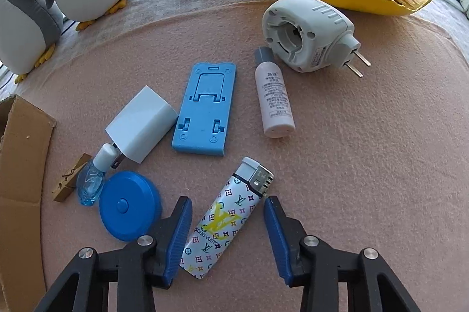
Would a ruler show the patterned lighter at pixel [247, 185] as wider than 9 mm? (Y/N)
Y
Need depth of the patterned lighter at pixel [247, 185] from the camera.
Approx. 0.120 m
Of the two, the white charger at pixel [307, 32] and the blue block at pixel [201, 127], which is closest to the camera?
The white charger
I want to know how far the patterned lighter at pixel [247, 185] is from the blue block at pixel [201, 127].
Approx. 0.050 m
